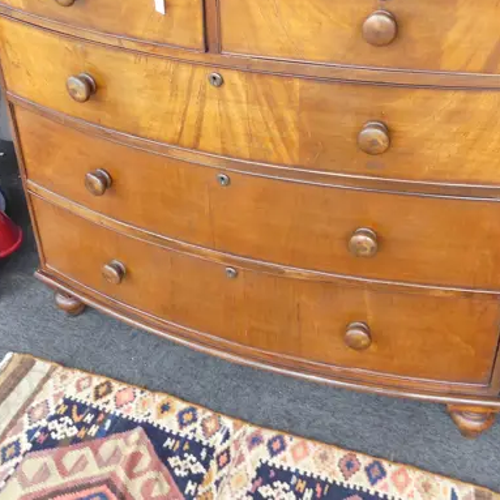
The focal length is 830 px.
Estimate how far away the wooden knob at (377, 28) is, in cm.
122.5
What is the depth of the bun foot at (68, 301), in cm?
191.7
